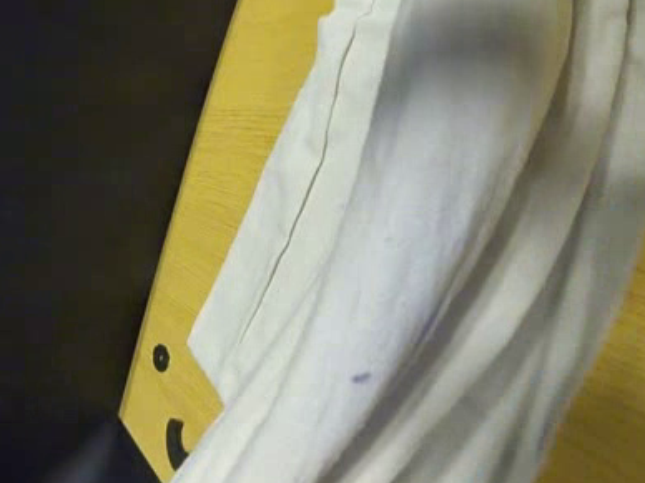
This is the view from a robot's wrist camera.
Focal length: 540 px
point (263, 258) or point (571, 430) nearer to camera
point (571, 430)

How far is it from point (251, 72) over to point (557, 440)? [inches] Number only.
13.0

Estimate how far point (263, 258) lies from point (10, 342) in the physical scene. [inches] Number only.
7.3

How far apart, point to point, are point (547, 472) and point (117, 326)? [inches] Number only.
12.9

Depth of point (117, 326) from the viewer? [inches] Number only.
15.1

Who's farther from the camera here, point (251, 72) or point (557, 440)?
point (251, 72)

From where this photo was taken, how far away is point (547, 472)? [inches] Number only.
6.7

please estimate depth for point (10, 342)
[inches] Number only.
12.2

